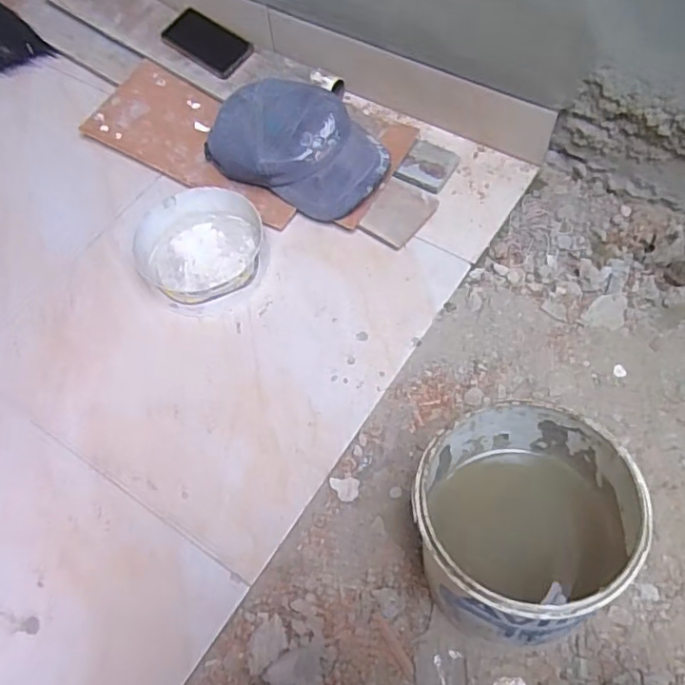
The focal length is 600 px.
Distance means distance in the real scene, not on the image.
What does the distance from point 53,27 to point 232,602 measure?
1.01 meters

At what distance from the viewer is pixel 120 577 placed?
656 mm

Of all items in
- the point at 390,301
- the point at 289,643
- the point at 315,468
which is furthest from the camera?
the point at 390,301

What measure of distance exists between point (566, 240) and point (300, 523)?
1.712 ft

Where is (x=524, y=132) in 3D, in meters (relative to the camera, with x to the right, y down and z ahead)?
(0.258, -0.297, 0.858)

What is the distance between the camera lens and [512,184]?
0.86m

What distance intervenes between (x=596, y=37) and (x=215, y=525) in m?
0.71

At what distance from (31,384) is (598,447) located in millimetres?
660

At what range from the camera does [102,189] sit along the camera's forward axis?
91.1 cm

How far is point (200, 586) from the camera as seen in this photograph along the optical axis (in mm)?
646

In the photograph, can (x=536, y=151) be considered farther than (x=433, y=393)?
Yes

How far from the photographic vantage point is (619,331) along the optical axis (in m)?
0.77

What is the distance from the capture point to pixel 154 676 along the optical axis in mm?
607

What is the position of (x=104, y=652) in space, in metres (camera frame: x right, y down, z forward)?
(-0.248, 0.322, 0.621)

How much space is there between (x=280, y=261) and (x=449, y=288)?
0.23 metres

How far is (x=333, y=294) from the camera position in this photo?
0.80 m

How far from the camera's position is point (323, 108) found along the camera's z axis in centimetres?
83.4

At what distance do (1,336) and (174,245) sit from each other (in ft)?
0.84

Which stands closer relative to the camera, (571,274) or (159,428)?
(159,428)

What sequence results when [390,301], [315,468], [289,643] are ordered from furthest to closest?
[390,301], [315,468], [289,643]

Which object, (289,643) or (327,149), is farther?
(327,149)

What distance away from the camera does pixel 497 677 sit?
1.882 ft

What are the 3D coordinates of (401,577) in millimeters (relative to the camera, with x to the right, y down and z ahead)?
(63, 252, 642)
